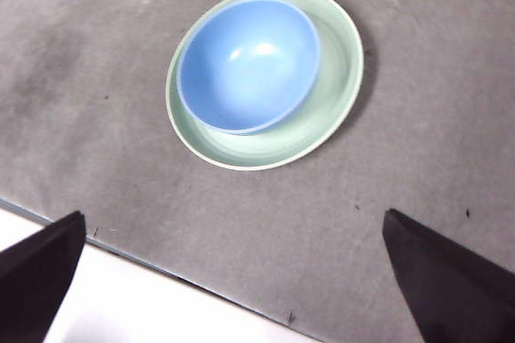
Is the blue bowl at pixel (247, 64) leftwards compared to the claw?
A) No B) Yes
A)
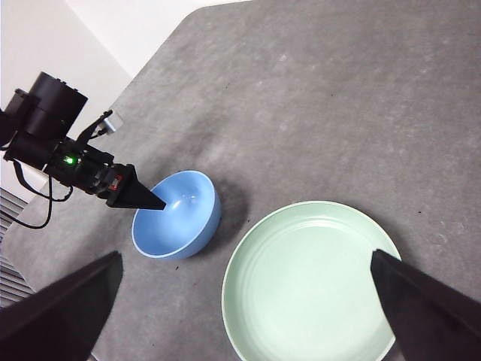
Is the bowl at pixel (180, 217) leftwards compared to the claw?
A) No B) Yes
B)
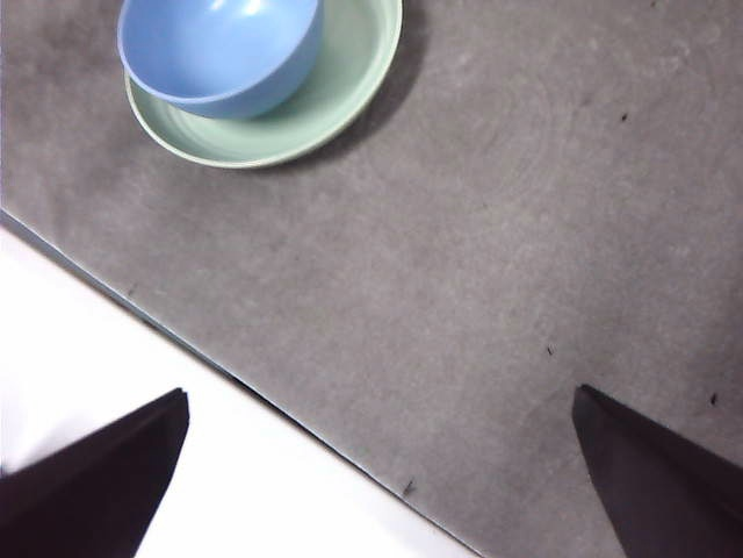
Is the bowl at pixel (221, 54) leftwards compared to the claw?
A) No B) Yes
B)
